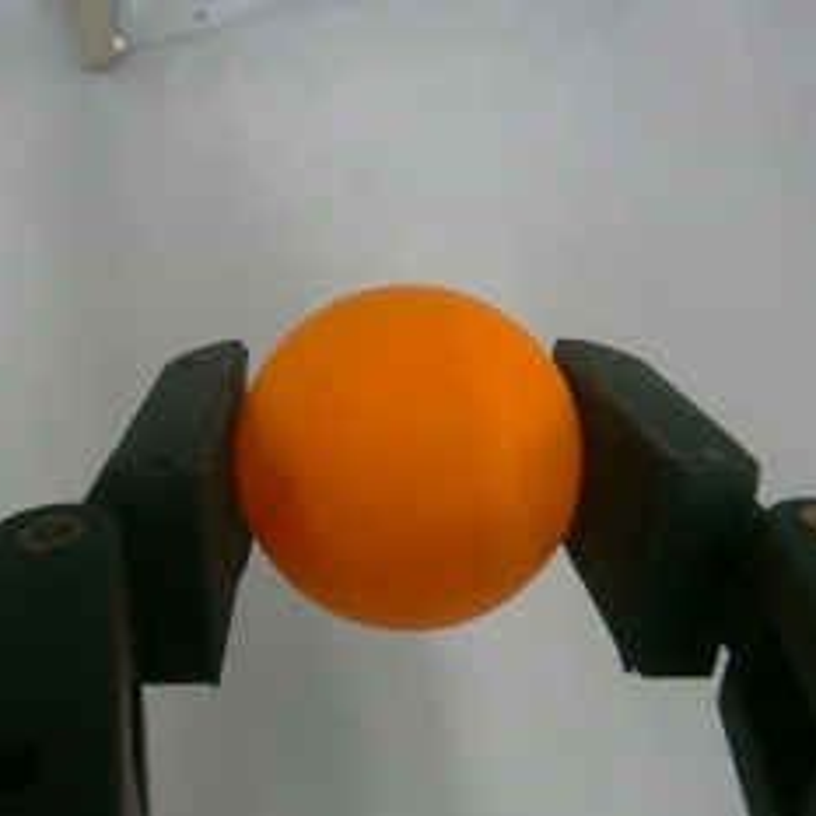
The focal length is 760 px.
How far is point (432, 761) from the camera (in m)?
0.199
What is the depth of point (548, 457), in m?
0.089
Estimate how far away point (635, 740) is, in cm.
19.6
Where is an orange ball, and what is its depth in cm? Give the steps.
Location: (411, 446)
Edge pixels: (408, 288), (408, 628)
Size in pixels = 628 - 288 = 340 px
Real size ≈ 4.2 cm
Distance from the camera = focal length × real size / size in pixels = 760 × 4.2 / 340 = 9.4 cm
